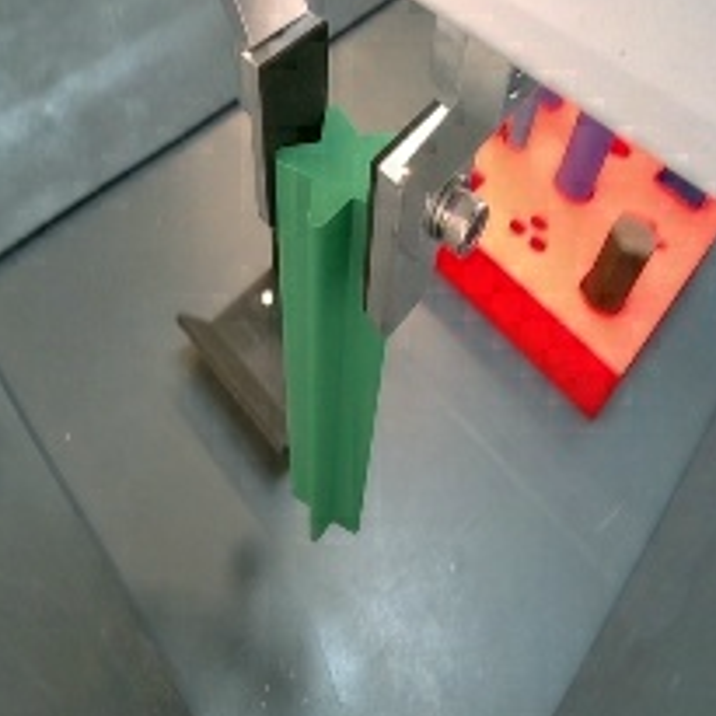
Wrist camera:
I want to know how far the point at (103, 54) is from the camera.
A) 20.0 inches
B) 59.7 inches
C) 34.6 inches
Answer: A
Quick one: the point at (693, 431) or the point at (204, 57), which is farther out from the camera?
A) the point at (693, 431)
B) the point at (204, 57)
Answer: B
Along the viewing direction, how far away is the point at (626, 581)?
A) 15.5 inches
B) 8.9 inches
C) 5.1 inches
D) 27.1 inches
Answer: A
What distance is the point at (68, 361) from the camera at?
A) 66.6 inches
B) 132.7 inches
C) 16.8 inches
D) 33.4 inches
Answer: C
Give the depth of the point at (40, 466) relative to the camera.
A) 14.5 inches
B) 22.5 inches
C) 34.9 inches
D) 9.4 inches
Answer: A
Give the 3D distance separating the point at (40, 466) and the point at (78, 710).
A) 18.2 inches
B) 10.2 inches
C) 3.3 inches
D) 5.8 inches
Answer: D
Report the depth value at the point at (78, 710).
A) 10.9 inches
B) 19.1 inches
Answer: A
